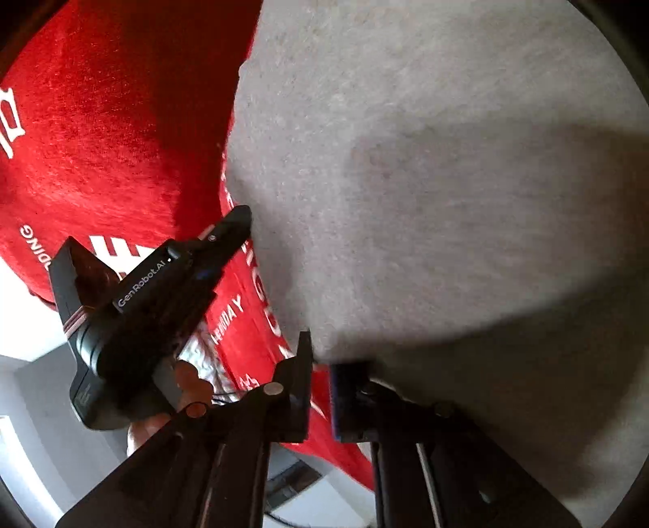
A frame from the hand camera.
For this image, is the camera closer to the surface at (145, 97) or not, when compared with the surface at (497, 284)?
no

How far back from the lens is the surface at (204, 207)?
30.6 cm

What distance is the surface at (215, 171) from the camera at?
25.9 cm

